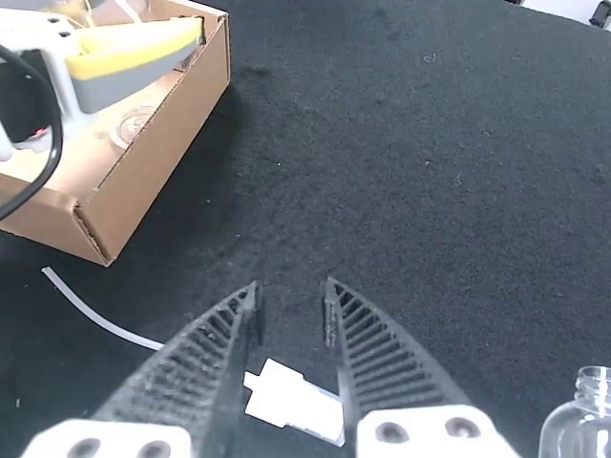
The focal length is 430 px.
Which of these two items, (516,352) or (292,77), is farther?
(292,77)

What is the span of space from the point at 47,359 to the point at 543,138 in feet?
1.258

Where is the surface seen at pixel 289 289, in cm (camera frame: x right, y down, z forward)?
(-0.6, 4.0, 27.3)

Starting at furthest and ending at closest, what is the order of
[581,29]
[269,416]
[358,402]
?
[581,29] > [269,416] > [358,402]

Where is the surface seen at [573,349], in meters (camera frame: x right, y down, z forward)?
(0.165, 0.075, 0.262)

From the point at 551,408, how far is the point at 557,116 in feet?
0.789

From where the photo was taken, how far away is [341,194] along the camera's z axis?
0.313 metres

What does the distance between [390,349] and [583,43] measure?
0.460 metres

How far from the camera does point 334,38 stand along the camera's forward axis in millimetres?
400

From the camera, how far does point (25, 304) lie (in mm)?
259

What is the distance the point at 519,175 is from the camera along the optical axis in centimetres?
33.0

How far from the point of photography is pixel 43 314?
257 mm

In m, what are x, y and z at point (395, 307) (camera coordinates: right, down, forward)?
(0.060, 0.051, 0.269)

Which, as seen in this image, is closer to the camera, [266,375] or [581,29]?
[266,375]

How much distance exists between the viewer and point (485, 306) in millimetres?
273

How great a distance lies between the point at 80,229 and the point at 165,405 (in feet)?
0.583

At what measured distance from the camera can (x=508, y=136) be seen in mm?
350

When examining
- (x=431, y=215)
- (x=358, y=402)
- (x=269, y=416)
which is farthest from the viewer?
(x=431, y=215)

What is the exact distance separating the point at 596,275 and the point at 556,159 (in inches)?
3.89

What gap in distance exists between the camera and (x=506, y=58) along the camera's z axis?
0.398 meters

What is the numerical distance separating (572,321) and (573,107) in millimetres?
200

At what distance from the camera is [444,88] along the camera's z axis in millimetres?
374
